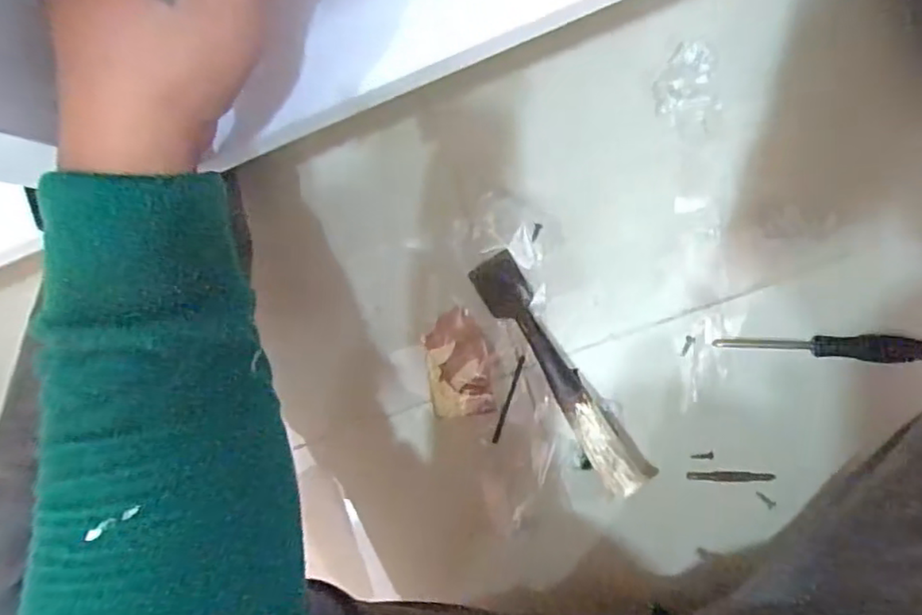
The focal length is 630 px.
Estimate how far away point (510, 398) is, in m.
0.51
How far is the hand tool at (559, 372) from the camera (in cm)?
48.7
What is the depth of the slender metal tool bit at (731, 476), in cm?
48.2
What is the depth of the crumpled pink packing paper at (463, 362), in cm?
51.5
